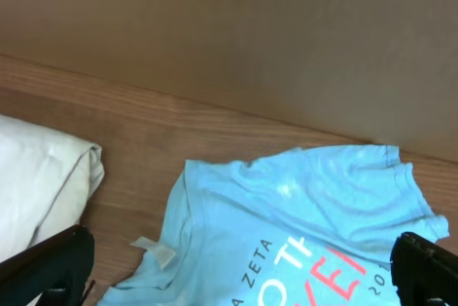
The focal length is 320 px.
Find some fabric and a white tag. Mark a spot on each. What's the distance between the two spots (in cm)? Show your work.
Fabric: pixel (286, 222), depth ≈ 40.8 cm
White tag: pixel (162, 252), depth ≈ 37.1 cm
Difference in the image plane ≈ 15.2 cm
Depth difference = 40.8 - 37.1 = 3.7 cm
Straight-line distance = √(difference in the image plane² + depth difference²) = √(15.2² + 3.7²) = 15.6 cm
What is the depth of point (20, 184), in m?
0.32
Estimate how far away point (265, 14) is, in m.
0.26
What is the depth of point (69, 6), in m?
0.30
